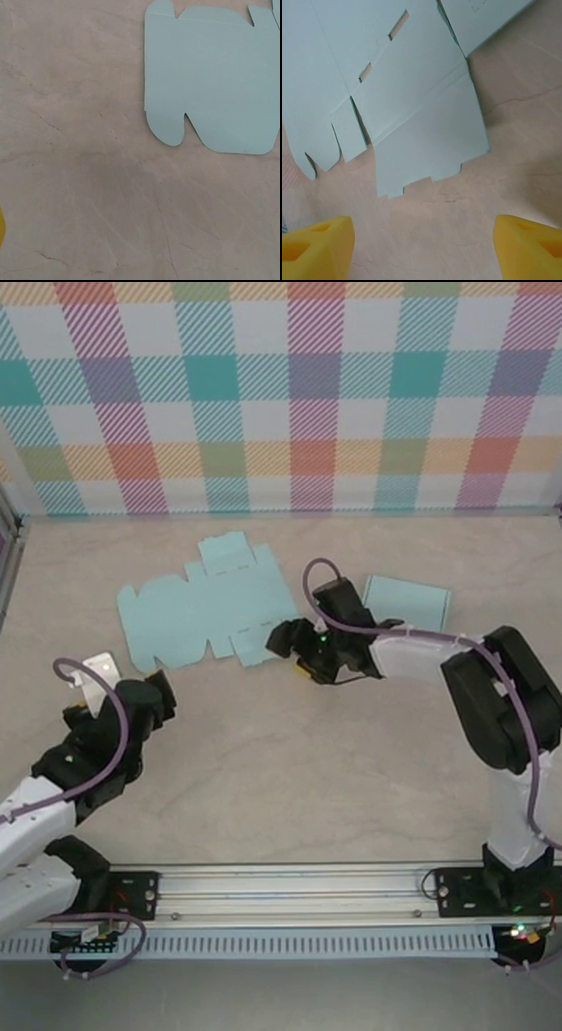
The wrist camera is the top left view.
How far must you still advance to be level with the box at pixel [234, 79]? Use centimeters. 22.8 centimetres
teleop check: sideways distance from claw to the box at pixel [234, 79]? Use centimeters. 10.0 centimetres right
